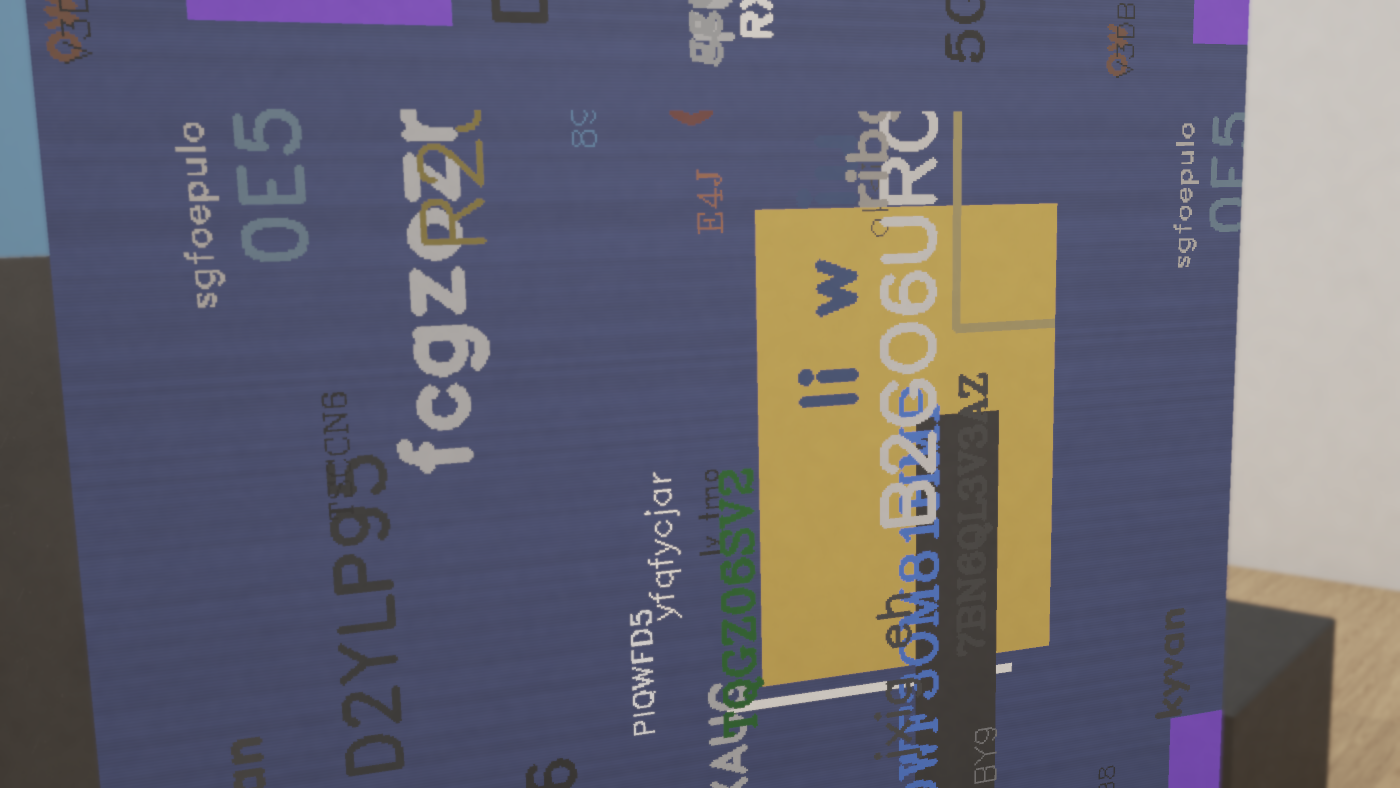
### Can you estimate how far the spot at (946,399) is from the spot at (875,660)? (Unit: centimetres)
5.2 cm

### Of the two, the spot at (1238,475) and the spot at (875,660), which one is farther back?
the spot at (1238,475)

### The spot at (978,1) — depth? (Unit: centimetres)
22.8 cm

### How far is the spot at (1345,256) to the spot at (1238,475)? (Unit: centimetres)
56.2 cm

